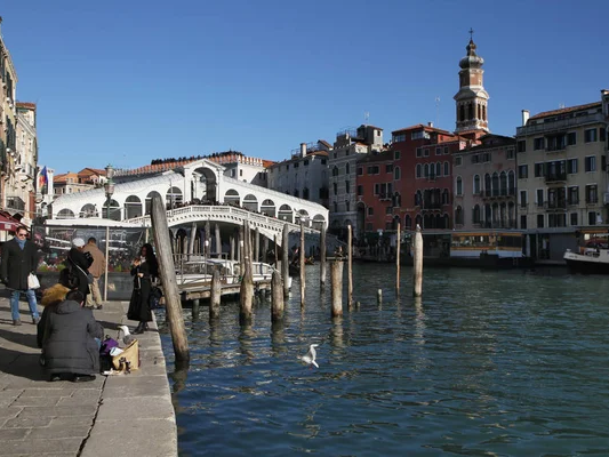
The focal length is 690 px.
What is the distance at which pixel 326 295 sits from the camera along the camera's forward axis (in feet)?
83.7

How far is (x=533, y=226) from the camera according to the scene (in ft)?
153

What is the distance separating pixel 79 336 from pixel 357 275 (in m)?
31.2

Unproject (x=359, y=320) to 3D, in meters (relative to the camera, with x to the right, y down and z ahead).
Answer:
(1.38, 2.31, 17.21)

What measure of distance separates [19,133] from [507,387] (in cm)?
3090

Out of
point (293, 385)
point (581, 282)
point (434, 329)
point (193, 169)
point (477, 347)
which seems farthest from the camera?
point (193, 169)

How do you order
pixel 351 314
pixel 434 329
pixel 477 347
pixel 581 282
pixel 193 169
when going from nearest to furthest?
pixel 477 347, pixel 434 329, pixel 351 314, pixel 581 282, pixel 193 169

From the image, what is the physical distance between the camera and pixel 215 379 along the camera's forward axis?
32.2 feet

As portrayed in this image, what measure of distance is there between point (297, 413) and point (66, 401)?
3062mm

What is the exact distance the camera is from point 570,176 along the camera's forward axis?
44498 millimetres

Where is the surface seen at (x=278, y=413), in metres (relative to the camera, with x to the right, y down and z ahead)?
(-0.31, 2.19, 8.14)

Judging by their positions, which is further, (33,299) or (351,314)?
(351,314)

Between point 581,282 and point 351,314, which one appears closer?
point 351,314

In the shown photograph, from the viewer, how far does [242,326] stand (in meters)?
15.9

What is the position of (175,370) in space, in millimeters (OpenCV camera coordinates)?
(-1917, 2112, 10198)

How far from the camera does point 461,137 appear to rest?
178 ft

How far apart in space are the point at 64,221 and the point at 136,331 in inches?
391

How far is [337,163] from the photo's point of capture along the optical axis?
207ft

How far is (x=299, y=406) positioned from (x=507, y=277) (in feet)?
93.7

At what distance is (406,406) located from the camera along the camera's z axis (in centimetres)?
848

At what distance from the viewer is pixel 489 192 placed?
4960 centimetres

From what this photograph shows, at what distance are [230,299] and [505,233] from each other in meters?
27.0

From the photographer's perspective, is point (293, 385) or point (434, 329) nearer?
point (293, 385)
